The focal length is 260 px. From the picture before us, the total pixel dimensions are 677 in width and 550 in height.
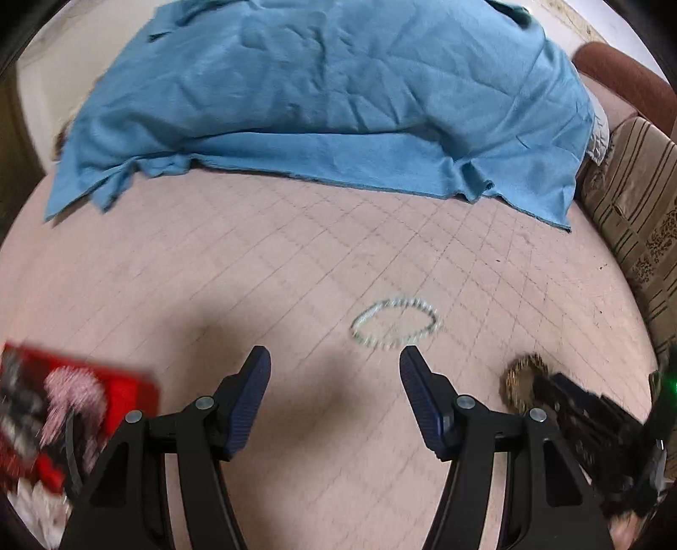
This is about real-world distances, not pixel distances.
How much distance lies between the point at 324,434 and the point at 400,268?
15.4 centimetres

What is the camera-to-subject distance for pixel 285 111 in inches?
10.72

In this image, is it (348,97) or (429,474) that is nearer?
(429,474)

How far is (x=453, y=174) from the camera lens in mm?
319

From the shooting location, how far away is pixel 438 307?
212 mm

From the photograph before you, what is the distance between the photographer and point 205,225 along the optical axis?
0.242 metres

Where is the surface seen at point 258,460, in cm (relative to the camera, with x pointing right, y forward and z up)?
(-5.0, 13.4, -11.4)

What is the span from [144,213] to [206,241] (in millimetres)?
121

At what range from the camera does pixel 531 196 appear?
1.081 ft

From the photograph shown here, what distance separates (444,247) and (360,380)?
0.163 m

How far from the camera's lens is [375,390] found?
0.558ft

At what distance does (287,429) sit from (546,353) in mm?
250

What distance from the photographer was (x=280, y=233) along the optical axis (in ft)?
0.795

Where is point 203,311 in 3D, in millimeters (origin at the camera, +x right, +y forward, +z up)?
(-106, 189, -22)

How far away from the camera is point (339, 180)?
0.967 feet

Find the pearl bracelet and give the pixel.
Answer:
[397,324]

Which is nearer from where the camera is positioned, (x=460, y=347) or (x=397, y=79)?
(x=460, y=347)

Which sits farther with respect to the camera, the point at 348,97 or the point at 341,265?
the point at 348,97
